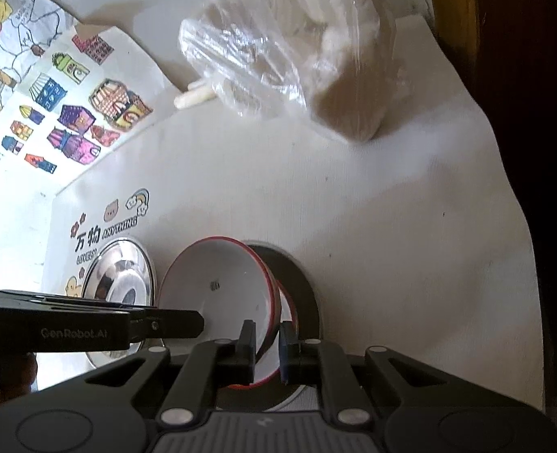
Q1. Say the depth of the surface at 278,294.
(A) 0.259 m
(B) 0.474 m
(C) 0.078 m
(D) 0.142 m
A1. D

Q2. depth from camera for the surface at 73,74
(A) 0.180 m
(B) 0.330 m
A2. B

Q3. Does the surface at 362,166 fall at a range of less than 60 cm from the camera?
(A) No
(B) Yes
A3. B

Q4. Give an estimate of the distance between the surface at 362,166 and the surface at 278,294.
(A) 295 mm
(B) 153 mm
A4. B

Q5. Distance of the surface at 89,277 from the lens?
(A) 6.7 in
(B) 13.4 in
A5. B

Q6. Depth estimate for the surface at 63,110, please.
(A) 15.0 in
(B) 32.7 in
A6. A

